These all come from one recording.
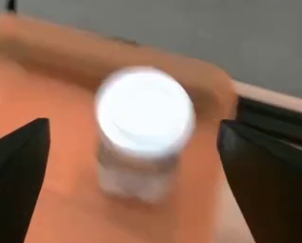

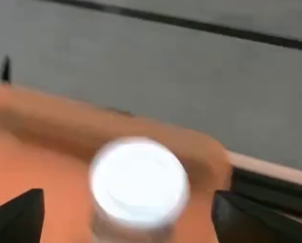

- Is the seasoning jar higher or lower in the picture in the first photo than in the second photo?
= higher
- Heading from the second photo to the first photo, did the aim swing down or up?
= down
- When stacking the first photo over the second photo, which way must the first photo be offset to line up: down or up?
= down
